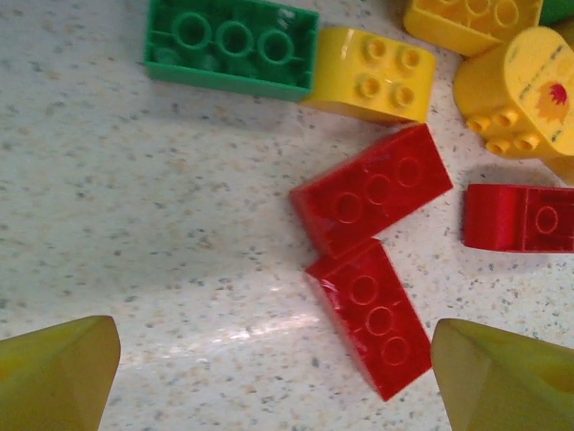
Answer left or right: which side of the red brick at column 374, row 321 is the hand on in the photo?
Left
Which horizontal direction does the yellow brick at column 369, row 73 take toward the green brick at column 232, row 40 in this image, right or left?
Left
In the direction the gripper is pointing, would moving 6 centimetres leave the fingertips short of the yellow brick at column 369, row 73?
Yes
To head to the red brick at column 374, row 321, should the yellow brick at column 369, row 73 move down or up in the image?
Down
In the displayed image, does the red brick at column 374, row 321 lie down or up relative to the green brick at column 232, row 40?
Down
